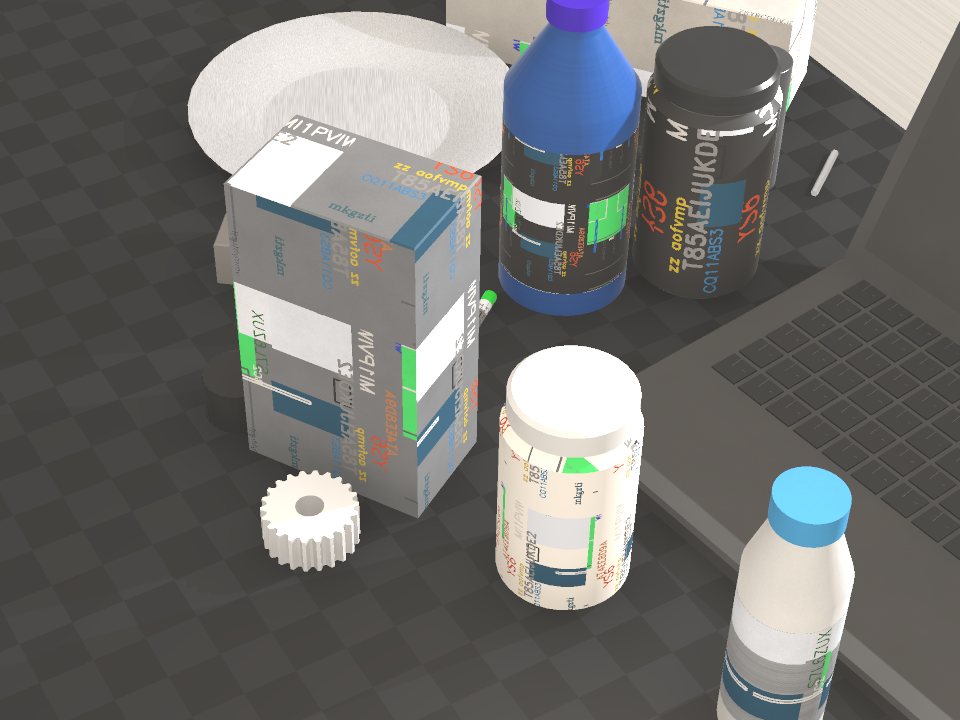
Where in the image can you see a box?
(357,309)

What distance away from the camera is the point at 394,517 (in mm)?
879

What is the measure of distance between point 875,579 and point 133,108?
0.537 meters

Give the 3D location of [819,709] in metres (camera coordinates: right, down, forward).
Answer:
(0.140, 0.144, 0.771)

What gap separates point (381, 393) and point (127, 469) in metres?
0.146

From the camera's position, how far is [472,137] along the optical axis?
1.084 metres

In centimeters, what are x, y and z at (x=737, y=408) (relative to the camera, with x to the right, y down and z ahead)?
(12.6, 2.4, 91.9)

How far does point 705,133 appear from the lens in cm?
91.9

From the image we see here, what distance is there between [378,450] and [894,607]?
0.242 metres

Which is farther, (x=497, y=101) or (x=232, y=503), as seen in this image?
(x=497, y=101)

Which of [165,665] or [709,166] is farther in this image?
[709,166]

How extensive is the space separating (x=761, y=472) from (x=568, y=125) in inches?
7.49

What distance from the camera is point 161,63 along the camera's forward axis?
1155 millimetres

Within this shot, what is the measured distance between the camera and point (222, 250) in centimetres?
98.5

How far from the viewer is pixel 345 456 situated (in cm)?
87.6

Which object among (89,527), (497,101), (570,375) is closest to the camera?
(570,375)

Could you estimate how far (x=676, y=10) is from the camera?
3.569ft

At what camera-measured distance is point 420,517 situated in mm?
879
